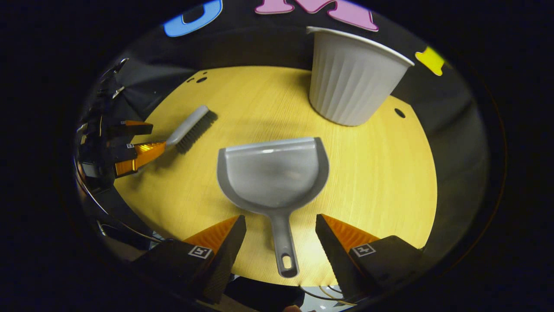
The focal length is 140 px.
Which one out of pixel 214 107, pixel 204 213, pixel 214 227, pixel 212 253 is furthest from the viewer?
pixel 214 107

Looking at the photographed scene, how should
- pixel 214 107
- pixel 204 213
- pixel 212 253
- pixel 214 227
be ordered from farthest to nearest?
pixel 214 107 > pixel 204 213 > pixel 214 227 > pixel 212 253

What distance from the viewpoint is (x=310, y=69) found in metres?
0.421

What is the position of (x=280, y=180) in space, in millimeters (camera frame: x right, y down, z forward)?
(4, 42, 245)

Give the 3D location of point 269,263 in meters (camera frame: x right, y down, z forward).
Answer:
(-0.014, 0.210, 0.181)

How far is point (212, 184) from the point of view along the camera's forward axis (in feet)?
0.811

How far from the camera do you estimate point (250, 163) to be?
0.847 ft

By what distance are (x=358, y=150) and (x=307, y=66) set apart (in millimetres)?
407

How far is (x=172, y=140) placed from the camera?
22.6 cm

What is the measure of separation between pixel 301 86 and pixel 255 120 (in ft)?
0.713

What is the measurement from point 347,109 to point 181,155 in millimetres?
399

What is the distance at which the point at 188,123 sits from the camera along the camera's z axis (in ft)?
0.816

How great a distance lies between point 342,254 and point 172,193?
12.92 inches

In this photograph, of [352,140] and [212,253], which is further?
[352,140]

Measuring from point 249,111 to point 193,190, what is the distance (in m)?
0.252

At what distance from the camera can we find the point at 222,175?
23.2cm

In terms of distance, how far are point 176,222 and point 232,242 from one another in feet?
0.708

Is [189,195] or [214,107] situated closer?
[189,195]

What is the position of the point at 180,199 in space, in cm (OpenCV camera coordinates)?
(-20.9, 9.6, 23.1)

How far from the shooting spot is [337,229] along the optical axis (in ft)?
0.353

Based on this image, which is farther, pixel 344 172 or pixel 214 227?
pixel 344 172

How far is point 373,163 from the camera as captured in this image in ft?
0.858

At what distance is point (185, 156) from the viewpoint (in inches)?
10.86
